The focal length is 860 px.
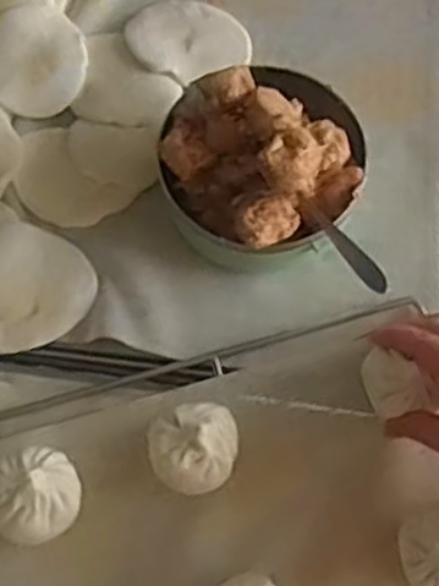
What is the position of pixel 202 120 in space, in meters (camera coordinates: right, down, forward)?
(-0.012, -0.120, 0.592)

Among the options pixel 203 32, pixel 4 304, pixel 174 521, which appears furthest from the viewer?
pixel 203 32

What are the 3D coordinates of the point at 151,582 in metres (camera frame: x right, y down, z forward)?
(-0.039, 0.164, 0.529)

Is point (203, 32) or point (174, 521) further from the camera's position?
point (203, 32)

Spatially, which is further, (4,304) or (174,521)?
(4,304)

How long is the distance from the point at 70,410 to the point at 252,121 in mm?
223

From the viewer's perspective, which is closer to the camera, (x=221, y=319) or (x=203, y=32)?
(x=221, y=319)

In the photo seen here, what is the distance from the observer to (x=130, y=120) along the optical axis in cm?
66.7

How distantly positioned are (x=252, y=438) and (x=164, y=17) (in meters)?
0.35

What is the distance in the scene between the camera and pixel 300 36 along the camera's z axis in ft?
2.28

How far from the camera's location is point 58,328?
0.60 metres

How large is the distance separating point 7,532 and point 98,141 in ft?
0.91

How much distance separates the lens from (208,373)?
611 mm

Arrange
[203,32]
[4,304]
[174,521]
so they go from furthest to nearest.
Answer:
[203,32], [4,304], [174,521]

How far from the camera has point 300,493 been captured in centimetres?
54.7

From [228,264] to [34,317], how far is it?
139mm

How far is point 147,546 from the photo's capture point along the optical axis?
1.757ft

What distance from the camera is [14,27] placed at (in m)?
0.68

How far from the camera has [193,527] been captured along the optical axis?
21.29 inches

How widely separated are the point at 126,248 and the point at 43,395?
0.377 ft

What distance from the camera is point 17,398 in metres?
0.59

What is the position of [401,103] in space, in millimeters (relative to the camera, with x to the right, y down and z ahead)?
(146, -152, 676)

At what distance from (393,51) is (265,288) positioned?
0.23 meters
